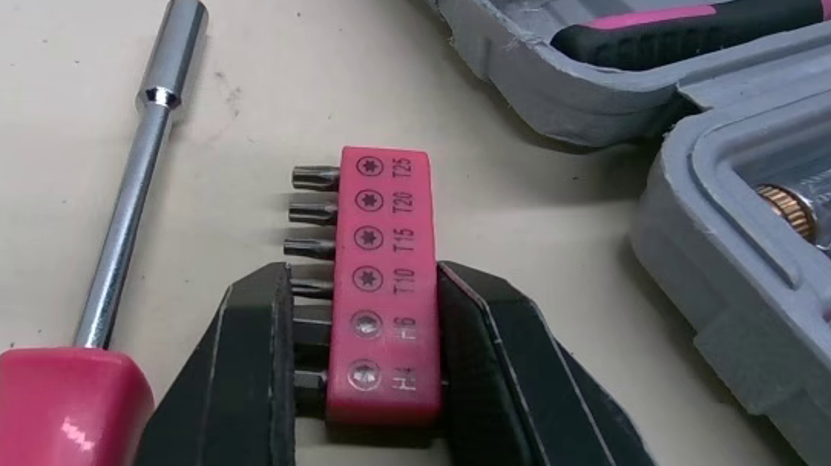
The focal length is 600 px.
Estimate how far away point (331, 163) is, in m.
0.12
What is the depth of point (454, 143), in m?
0.12
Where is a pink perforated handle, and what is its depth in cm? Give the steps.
Position in the image: (384, 367)
Edge pixels: (335, 286), (434, 286)
Apparent size = 434 - 335 = 99 px
Actual size ~ 1.5 cm
Depth = focal length * actual size / apparent size = 600 * 1.5 / 99 = 9.1 cm
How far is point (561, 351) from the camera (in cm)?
7.0
